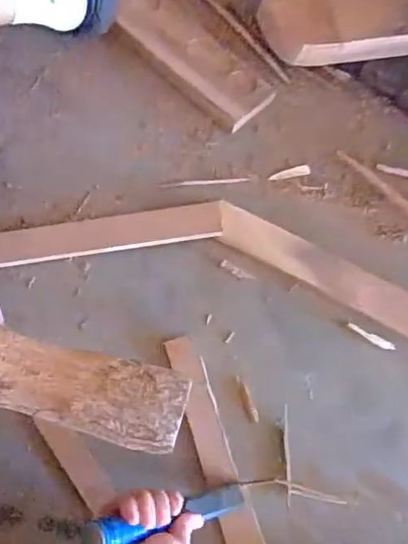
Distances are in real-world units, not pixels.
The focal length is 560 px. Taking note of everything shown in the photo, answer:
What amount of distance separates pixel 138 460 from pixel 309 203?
14.00 inches

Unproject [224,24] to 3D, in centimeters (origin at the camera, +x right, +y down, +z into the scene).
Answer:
(1.6, -29.4, 75.7)

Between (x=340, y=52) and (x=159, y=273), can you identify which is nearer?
(x=159, y=273)

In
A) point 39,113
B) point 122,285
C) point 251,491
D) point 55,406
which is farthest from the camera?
point 39,113

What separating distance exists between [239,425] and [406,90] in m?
0.435

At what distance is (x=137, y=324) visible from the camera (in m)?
0.632

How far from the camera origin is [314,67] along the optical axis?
0.749 meters

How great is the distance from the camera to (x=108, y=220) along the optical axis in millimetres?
648

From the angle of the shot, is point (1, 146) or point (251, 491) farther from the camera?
point (1, 146)

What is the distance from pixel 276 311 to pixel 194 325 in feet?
0.307

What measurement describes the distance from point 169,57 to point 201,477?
1.638ft

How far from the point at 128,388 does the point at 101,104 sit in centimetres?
45.7

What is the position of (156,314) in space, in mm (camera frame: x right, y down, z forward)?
(-57, 51, 635)

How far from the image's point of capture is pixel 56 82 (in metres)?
0.722

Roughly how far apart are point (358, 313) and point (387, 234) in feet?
0.333

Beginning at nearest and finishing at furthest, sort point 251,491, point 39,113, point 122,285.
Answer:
point 251,491 → point 122,285 → point 39,113

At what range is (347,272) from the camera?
677mm

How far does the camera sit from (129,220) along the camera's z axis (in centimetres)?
65.1

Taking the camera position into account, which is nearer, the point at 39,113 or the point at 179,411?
the point at 179,411

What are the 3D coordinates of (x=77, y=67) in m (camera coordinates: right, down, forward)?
(-0.163, -0.248, 0.729)

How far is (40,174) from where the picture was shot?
0.682 meters

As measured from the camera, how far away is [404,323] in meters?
0.665

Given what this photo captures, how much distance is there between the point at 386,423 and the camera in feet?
2.098
